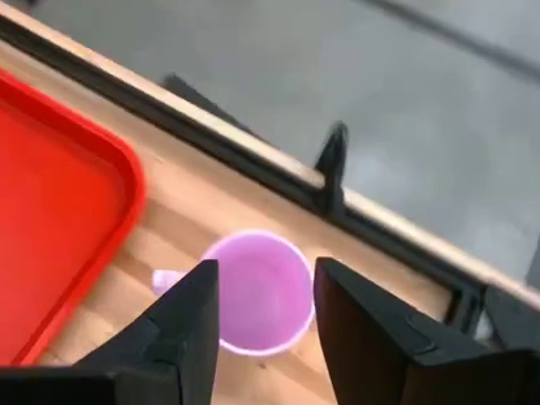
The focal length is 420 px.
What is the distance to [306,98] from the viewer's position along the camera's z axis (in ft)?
5.204

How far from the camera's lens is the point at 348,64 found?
168.0 centimetres

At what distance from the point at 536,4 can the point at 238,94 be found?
4.656 feet

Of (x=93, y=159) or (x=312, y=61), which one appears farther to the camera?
(x=312, y=61)

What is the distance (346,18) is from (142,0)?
846 mm

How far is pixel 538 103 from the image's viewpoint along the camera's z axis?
1.734 meters

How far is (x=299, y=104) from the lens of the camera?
1571 millimetres

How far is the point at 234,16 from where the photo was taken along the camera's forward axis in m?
1.713

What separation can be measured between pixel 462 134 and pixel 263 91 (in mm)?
745

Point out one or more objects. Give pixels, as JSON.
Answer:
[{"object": "mug", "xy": [254, 292]}]

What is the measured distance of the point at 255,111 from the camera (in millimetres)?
1531

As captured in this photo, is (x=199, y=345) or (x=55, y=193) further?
(x=55, y=193)

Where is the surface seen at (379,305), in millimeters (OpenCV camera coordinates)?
(19, 18, 78)

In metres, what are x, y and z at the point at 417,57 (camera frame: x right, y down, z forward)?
(0.577, -0.574, 1.740)

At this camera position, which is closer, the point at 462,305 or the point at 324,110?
the point at 462,305

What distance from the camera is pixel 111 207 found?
39.4cm

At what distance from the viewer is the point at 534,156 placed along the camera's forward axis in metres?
1.627

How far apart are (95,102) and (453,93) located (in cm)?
156.7
